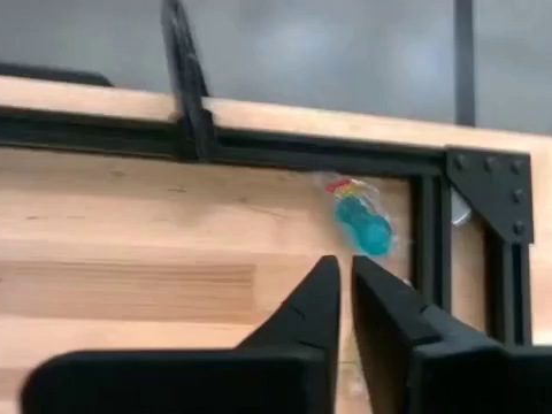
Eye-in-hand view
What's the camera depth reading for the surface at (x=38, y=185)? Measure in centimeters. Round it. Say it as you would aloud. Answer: Twenty-four centimetres
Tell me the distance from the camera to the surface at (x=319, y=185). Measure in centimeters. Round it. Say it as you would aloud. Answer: Twenty-four centimetres
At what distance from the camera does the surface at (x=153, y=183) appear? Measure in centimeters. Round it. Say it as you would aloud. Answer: Twenty-four centimetres
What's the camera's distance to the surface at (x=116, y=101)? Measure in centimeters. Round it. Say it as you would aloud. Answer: Twenty-four centimetres
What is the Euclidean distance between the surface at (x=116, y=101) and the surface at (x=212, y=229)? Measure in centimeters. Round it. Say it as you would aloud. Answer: Ten centimetres
